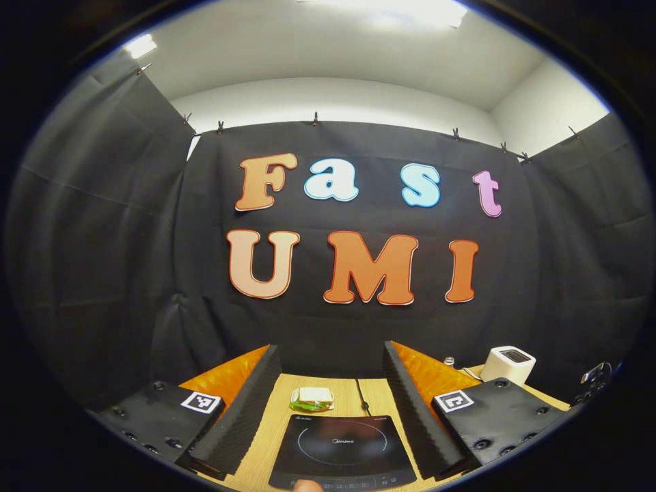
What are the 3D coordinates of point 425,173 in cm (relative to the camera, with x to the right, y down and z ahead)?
(43.5, -36.6, 85.8)

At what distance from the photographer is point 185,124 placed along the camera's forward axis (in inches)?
30.74

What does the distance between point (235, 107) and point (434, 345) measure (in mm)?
1837

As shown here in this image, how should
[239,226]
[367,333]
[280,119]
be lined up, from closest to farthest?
[367,333] < [239,226] < [280,119]

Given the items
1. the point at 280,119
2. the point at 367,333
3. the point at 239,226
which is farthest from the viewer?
the point at 280,119

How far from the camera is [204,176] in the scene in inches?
35.33

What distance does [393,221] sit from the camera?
826mm

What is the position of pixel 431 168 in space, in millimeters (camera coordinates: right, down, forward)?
(474, -404, 863)

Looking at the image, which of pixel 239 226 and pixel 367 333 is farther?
pixel 239 226

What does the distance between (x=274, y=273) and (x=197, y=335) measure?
0.52 metres

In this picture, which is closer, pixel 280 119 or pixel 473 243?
pixel 473 243

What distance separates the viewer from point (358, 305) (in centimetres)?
78.7

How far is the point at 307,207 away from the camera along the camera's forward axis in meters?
0.86

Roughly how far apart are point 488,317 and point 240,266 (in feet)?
3.74

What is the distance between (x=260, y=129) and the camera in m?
0.97

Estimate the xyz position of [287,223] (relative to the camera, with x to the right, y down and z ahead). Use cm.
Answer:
(-16.2, -10.4, 85.5)

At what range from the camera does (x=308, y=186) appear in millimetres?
881

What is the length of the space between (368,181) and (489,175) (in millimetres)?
676

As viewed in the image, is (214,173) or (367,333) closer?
(367,333)

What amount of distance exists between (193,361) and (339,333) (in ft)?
2.42

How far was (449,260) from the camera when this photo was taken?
0.80 m

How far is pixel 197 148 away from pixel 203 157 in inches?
3.74

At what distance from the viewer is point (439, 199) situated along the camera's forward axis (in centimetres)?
83.4
